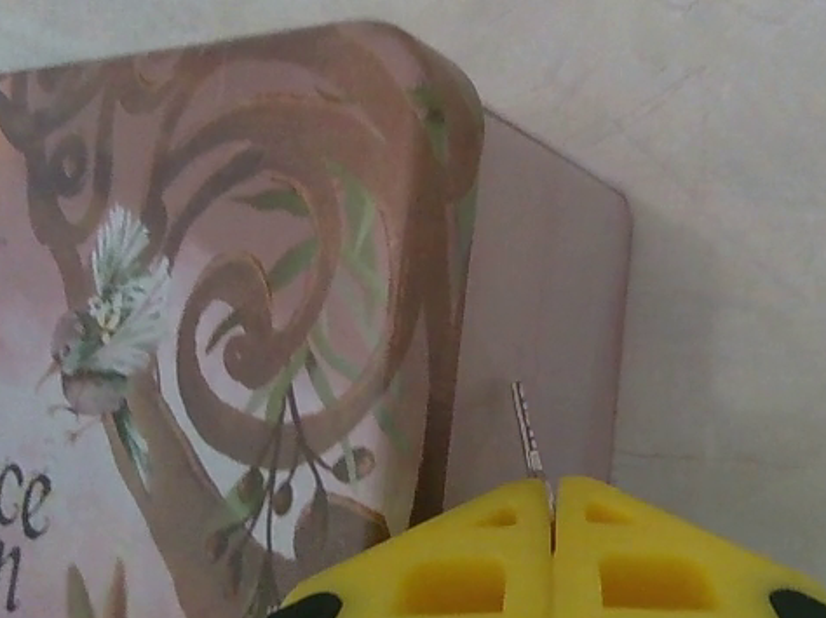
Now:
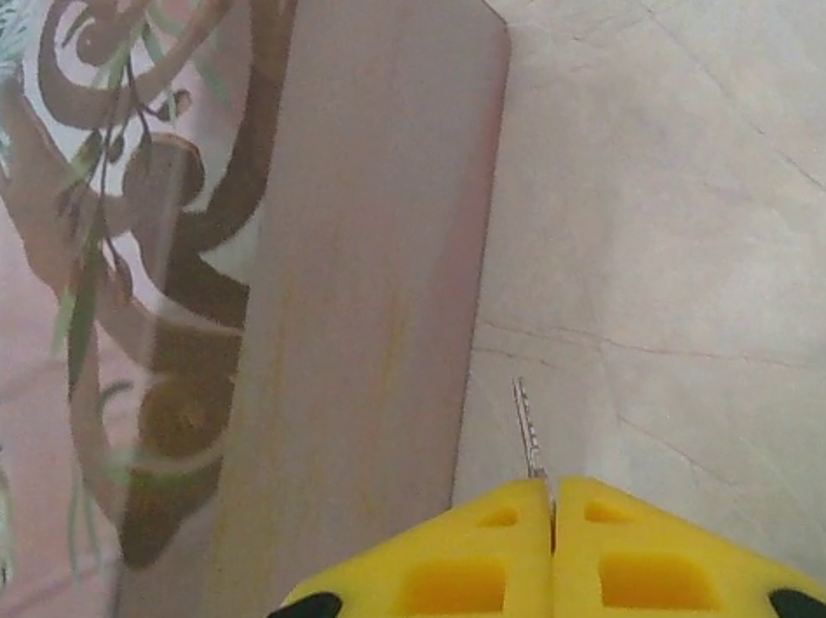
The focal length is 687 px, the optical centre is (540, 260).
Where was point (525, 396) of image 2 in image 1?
hidden
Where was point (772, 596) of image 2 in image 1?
on the gripper
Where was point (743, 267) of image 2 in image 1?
[725, 371]
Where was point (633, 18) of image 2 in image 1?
[603, 132]
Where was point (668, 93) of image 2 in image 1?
[641, 204]
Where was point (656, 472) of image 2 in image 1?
hidden
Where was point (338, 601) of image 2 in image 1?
on the gripper
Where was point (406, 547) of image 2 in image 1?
on the gripper
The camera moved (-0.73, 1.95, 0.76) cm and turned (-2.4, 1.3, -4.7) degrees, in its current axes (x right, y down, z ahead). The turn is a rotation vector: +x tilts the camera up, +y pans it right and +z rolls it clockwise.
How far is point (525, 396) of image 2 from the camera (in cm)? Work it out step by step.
Match in image 1: hidden, so can't triangulate
Depth by eye: about 15.8 cm
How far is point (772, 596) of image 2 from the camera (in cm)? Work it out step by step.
Match in image 1: it moves with the camera, so can't triangulate
Depth by eye: about 6.2 cm
